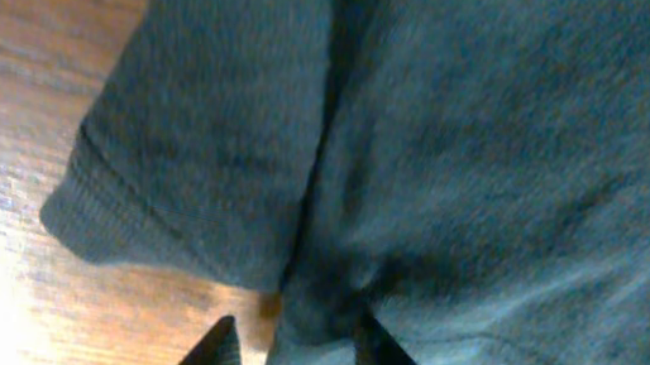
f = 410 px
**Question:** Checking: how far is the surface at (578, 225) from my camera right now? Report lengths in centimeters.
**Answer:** approx. 9.0 cm

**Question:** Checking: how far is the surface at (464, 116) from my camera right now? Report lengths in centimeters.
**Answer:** approx. 8.4 cm

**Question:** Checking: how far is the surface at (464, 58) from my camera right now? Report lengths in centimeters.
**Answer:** approx. 8.1 cm

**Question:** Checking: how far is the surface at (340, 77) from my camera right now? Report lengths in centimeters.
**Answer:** approx. 8.0 cm

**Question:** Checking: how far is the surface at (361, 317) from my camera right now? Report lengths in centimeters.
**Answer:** approx. 9.0 cm

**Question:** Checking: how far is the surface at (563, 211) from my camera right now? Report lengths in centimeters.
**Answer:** approx. 9.0 cm

